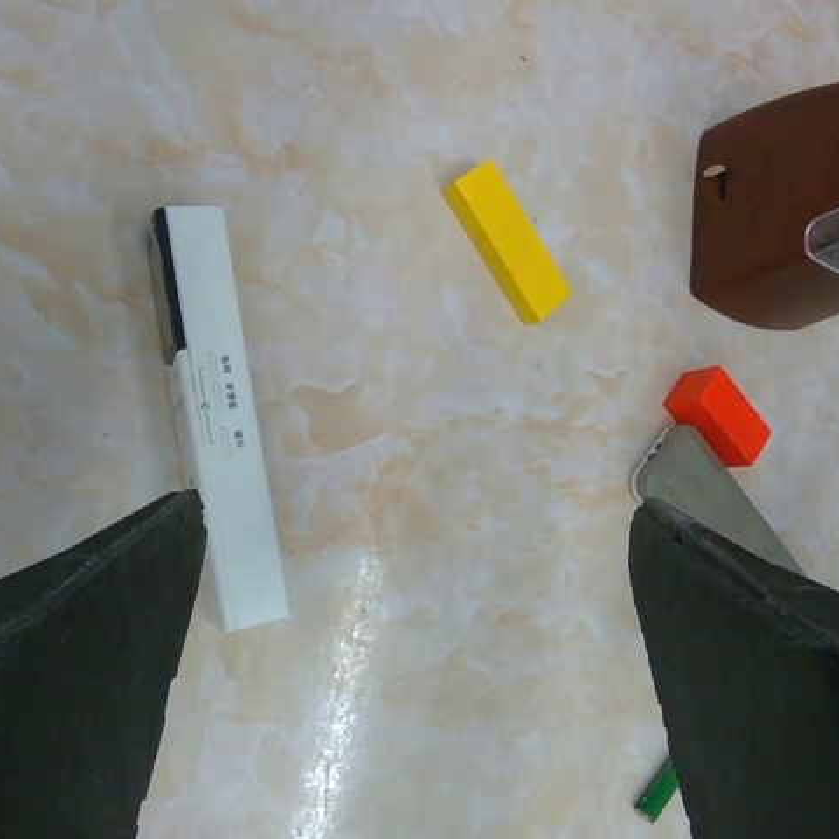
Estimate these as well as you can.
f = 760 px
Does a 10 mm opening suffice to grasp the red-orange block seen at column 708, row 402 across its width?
No.
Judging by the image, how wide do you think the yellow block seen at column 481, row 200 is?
~27 mm.
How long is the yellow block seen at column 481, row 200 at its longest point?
~74 mm.
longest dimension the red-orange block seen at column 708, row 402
~56 mm.
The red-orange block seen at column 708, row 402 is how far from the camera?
~380 mm.
